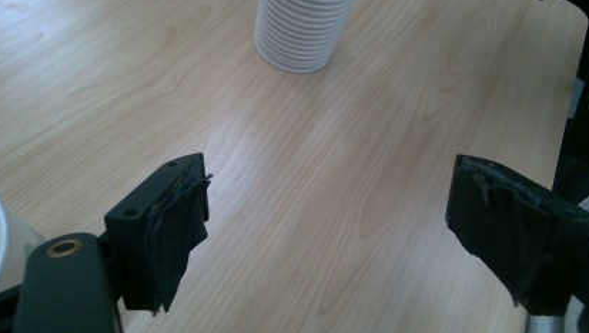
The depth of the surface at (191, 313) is 17 cm.
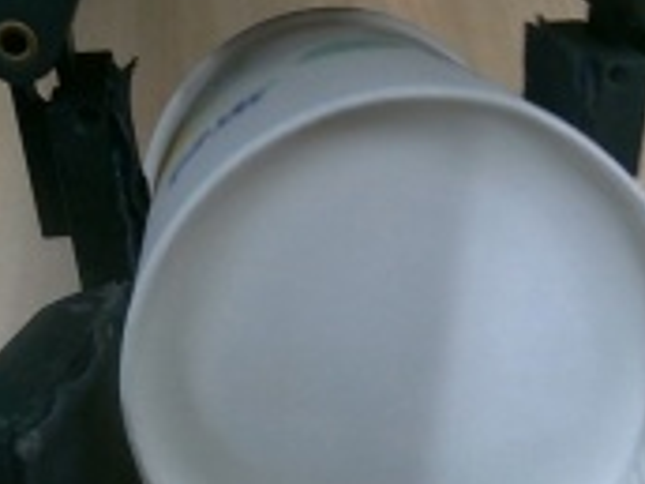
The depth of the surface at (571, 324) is 8 cm.
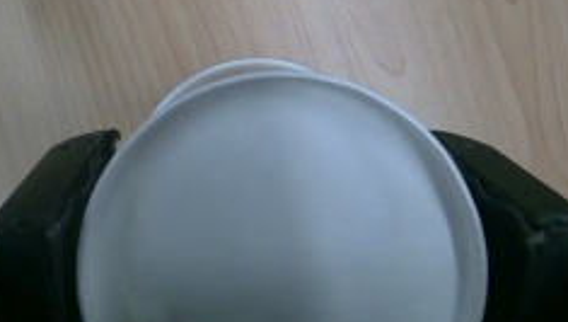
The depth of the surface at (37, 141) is 25 cm.
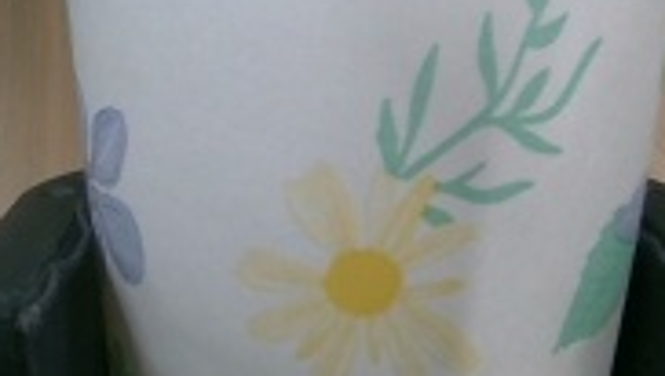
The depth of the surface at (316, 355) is 7 cm.
